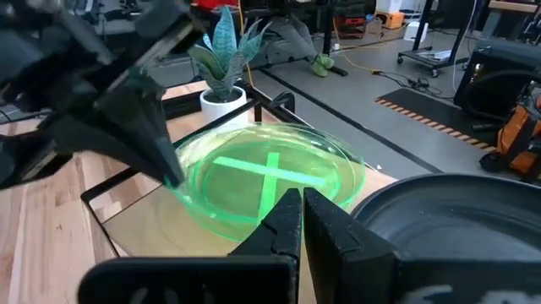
- Which one is closer to the lens, the surface at 156,141 or the surface at 474,95, in this image?
- the surface at 156,141
- Checking: how far is the surface at 285,141 from my camera right now, in cm?
- around 29.6cm
- Along the viewing direction, how far away is the surface at 390,20, in cm?
- around 471.4cm
- Estimate how far from the lens the surface at 22,239 is. I need it in cm.
- around 38.1cm
- Estimate the real-world distance between the surface at 93,166 and the surface at 22,239. I need it in cm.
- around 16.2cm
- Based on this photo, what's the distance between the surface at 390,20 and the surface at 156,141, in cm?
- around 546.1cm
- I'm trying to tell which is farther from the camera, the surface at 62,276 or the surface at 93,166.
- the surface at 93,166
- The surface at 62,276 from the surface at 285,141, distance, in cm?
- around 32.2cm
